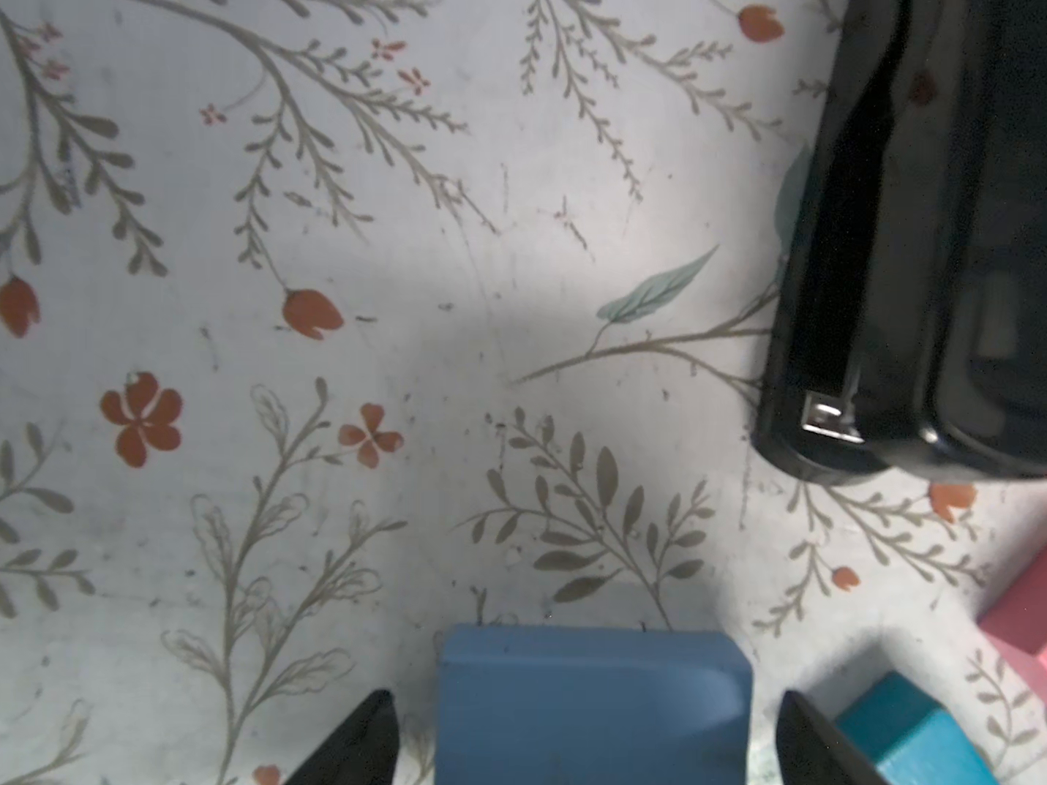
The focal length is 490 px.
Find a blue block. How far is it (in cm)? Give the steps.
Position in the image: (597, 720)
Opposite edges: (437, 718), (749, 727)
Apparent size = sqrt((749 - 437)^2 + (727 - 718)^2) = 312 px
Physical size ≈ 5.9 cm
Depth = focal length * physical size / apparent size = 490 * 5.9 / 312 = 9.3 cm
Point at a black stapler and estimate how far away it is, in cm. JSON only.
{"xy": [944, 339], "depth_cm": 6.2}
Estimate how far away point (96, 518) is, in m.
0.100
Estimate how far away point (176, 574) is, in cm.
10.1
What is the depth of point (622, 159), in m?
0.104
